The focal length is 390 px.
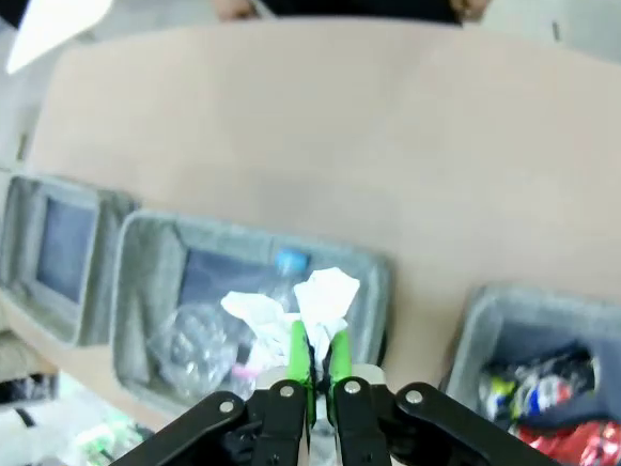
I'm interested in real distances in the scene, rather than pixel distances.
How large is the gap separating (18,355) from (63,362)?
0.896 m

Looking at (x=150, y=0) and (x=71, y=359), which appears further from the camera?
(x=150, y=0)

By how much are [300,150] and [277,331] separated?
315 millimetres

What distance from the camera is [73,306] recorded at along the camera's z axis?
542mm

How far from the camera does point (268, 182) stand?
0.445m

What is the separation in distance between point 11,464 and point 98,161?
0.548 meters

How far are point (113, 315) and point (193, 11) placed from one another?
1.842m

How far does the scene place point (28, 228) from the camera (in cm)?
58.7

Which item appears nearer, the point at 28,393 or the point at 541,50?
the point at 541,50

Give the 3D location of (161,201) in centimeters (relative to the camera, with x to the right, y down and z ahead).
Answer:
(-19.8, -4.3, 49.8)

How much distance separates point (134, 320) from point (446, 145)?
40.4cm

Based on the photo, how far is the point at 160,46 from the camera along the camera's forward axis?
53.2 cm

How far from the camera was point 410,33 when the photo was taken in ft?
1.316

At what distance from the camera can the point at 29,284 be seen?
1.931 ft

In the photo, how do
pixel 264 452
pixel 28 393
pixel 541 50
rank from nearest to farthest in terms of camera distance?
pixel 264 452, pixel 541 50, pixel 28 393

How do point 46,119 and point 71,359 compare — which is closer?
point 71,359

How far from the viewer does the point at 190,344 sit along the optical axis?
0.419 metres

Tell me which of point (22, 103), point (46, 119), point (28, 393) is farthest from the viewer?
point (22, 103)

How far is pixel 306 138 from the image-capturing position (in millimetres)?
433

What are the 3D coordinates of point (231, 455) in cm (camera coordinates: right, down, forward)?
(-2.2, 6.2, 9.5)

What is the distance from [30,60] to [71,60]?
61.3cm

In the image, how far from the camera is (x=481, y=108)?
37.0 centimetres

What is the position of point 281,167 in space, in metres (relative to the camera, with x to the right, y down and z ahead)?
(-0.032, -0.075, 0.441)
